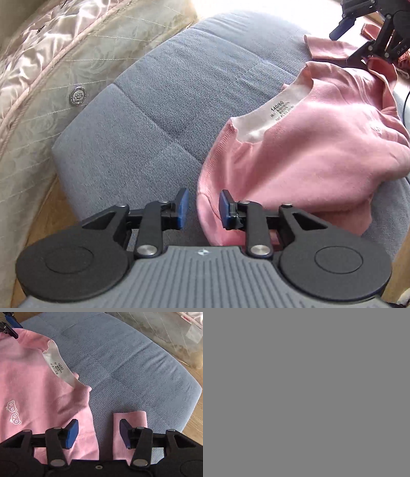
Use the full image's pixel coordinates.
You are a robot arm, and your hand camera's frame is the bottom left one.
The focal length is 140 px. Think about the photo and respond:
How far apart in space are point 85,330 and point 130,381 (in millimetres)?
189

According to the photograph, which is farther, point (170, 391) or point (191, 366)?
point (191, 366)

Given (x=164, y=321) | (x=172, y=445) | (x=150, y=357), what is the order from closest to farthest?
(x=172, y=445), (x=150, y=357), (x=164, y=321)

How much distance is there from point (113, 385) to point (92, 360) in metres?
0.074

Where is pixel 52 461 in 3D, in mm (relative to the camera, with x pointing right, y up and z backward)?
(-22, -30, -55)

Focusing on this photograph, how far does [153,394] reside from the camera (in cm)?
26.8

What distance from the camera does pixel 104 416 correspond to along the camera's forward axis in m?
0.239

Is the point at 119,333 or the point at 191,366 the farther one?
the point at 191,366

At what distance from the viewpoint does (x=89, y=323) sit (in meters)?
0.365

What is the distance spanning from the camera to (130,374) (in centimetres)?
28.6

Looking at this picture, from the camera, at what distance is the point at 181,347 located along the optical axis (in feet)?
1.385

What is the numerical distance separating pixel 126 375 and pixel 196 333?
26.7 cm

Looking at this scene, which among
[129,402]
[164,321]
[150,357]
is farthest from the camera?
[164,321]

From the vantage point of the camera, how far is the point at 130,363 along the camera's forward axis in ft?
0.988

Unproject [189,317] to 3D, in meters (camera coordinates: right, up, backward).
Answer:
(0.252, 0.212, -0.293)

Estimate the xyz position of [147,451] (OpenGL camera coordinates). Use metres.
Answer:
(0.024, -0.029, -0.065)

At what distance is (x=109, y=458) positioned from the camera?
0.682 ft

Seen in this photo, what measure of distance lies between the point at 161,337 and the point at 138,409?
1.126ft

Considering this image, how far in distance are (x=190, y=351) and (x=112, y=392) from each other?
1.191 feet

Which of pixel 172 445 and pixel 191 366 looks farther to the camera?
pixel 191 366

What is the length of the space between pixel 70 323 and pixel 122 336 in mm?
155

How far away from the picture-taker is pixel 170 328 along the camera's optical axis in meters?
0.396

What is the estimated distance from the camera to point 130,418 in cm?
23.3
